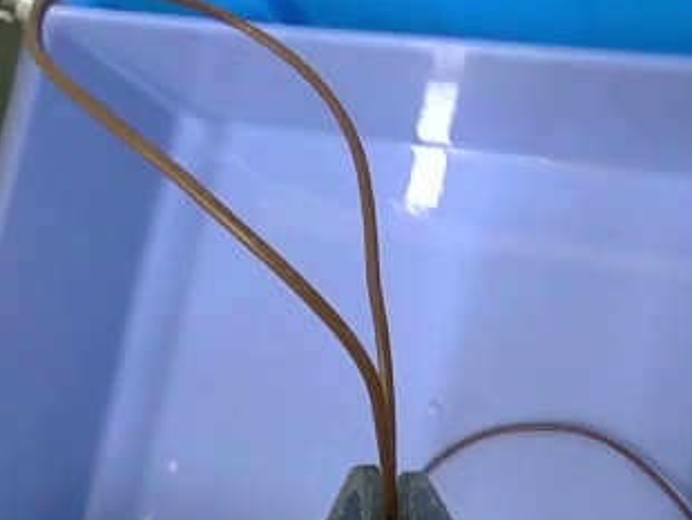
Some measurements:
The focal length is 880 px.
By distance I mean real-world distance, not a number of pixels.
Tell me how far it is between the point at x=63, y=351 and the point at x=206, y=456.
My estimate is 0.054 m.
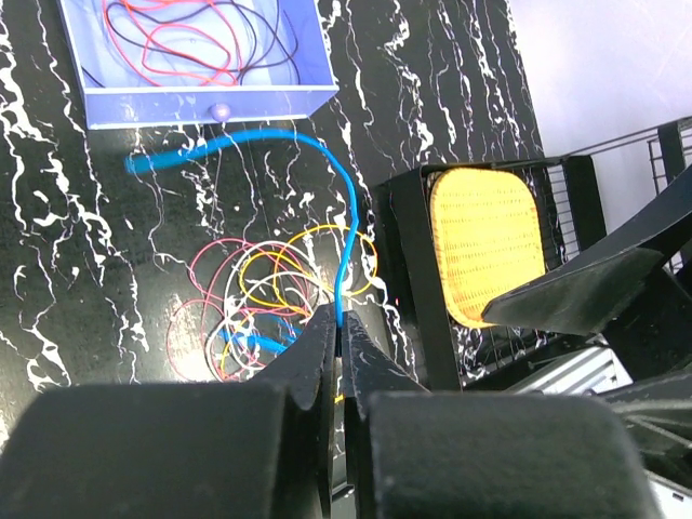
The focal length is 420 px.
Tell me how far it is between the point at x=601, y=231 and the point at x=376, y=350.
My estimate is 0.723 m.
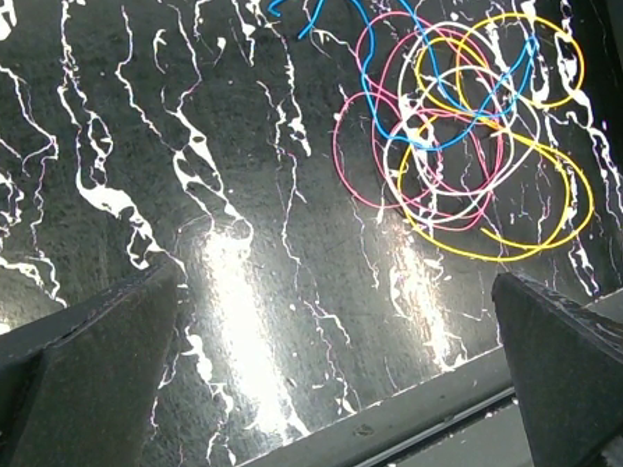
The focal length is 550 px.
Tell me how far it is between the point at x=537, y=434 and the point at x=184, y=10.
My estimate is 0.318 m.
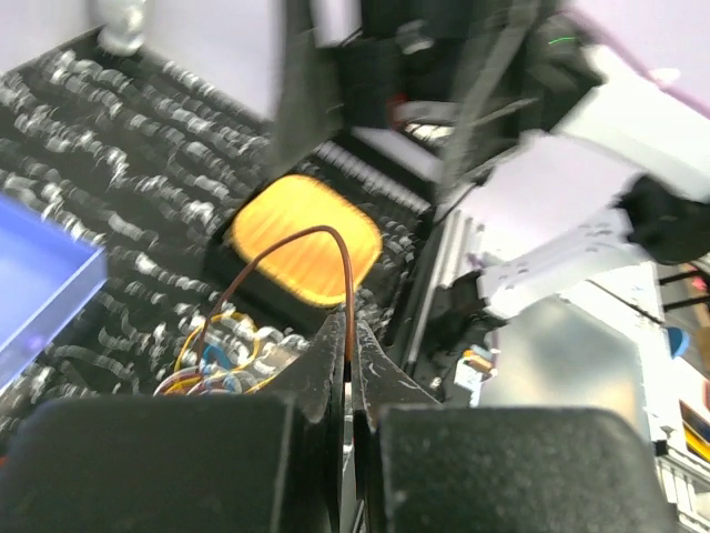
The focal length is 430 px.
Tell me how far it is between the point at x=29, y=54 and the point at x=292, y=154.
My estimate is 0.708 m.
